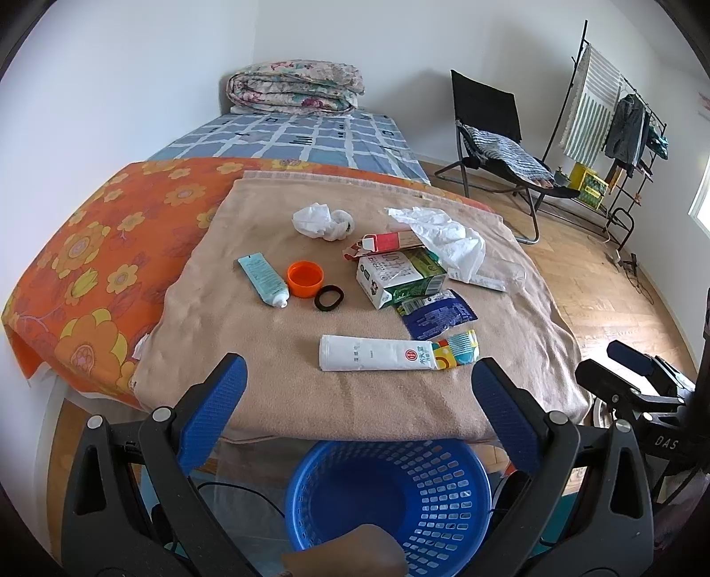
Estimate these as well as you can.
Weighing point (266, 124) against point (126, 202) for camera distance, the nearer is point (126, 202).
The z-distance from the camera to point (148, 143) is 0.693m.
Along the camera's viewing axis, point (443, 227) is 0.387m out.
